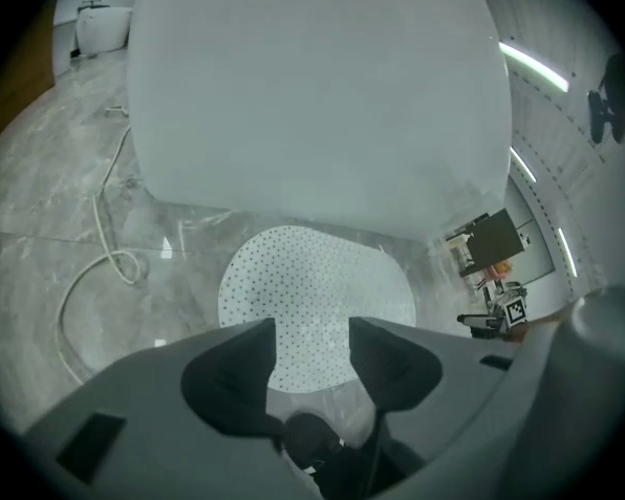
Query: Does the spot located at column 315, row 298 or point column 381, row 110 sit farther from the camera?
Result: The spot located at column 315, row 298.
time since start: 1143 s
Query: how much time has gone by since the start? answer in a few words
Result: 1143 s
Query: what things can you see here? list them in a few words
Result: gripper fingers, white cable, dotted white round thing, big white panel, shiny grey floor
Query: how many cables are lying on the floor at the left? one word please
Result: one
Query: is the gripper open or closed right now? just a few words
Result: it's open
